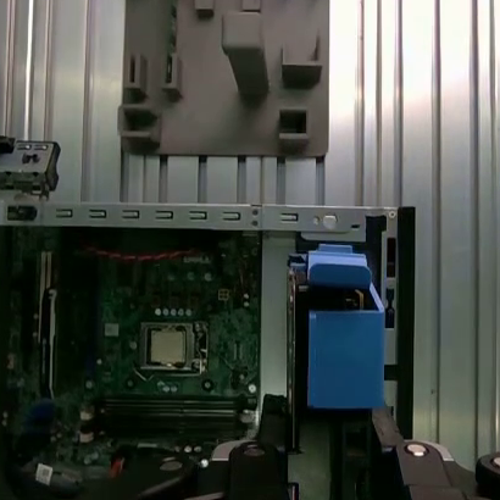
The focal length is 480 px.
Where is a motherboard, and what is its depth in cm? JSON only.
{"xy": [134, 332], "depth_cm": 46.4}
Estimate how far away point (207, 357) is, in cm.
46.2
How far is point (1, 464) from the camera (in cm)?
45.4
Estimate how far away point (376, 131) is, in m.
0.494
